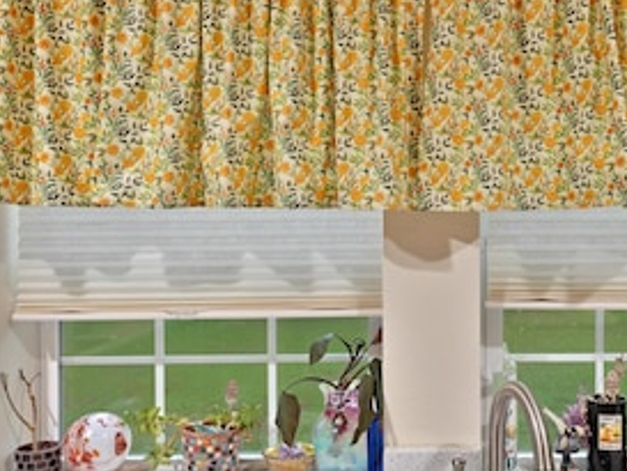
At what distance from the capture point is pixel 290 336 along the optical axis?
184 centimetres

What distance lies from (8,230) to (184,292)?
1.30 ft

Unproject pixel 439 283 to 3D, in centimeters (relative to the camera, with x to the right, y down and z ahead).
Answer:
(26, 10, 156)

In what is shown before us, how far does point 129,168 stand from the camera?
1.61 metres

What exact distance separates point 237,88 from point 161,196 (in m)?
0.26

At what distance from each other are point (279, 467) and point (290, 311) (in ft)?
1.11

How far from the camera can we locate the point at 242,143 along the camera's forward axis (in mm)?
1589

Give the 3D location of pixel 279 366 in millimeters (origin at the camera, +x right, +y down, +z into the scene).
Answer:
(-76, 310, 1833)

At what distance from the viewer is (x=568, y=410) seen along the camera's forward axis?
1.66 meters

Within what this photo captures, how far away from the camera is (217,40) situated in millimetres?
1596

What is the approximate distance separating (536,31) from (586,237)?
45 cm

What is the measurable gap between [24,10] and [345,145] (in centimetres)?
69

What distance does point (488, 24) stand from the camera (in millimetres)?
1513

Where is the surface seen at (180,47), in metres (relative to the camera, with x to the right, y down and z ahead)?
(-0.25, -0.37, 1.61)

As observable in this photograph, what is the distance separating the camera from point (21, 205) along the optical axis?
168cm

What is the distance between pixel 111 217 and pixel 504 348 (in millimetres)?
914

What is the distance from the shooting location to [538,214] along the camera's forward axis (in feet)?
5.34

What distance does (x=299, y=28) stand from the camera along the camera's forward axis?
1.58 meters
